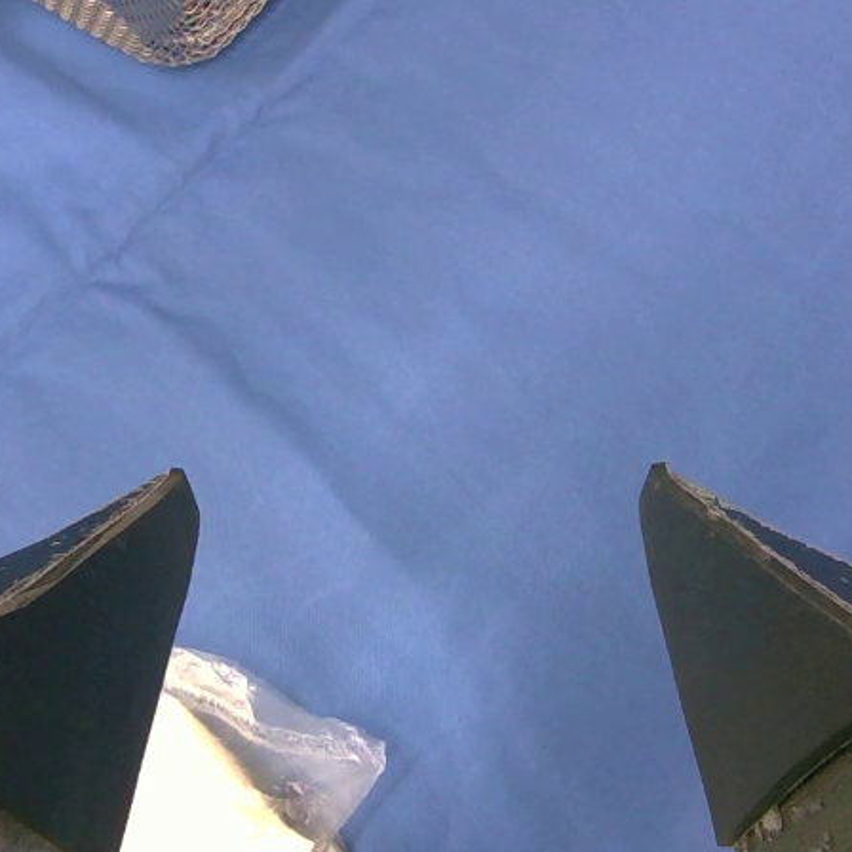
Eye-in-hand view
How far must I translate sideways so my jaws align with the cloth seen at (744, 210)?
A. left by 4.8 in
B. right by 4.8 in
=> B
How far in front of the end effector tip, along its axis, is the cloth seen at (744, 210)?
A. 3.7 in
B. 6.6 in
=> B
